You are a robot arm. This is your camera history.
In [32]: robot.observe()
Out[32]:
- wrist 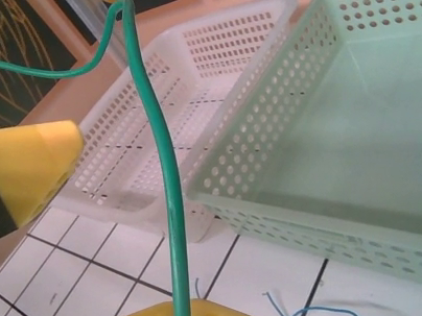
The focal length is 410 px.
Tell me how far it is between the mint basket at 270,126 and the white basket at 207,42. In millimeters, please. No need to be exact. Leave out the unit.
226
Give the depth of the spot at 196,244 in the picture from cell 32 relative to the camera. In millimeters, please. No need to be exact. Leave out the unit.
453
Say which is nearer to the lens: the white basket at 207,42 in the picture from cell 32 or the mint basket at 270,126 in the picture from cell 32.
mint basket
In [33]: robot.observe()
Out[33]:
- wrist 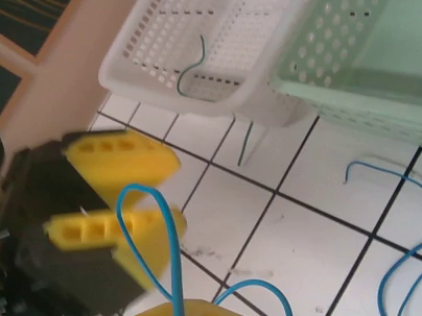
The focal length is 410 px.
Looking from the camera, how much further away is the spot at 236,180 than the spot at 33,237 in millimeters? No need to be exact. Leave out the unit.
250
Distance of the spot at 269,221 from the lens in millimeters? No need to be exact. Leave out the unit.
387
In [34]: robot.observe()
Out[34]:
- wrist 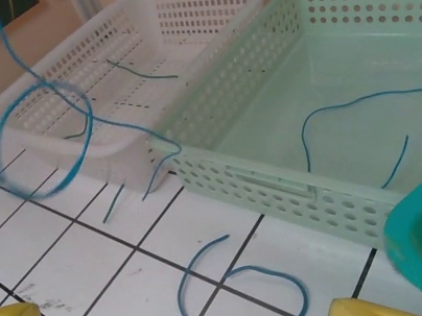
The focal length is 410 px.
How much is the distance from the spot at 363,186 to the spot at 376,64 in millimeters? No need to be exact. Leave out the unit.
271
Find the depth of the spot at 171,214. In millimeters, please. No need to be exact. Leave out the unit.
421
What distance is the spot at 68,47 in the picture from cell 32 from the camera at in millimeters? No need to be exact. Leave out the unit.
801
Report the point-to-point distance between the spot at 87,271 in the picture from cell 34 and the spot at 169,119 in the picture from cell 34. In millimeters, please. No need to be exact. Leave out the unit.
170
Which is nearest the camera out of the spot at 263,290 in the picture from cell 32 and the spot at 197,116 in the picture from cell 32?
spot at 263,290 in the picture from cell 32
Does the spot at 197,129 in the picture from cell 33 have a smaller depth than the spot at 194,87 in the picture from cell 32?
yes
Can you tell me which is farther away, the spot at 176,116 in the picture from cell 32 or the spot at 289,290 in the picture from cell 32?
spot at 176,116 in the picture from cell 32
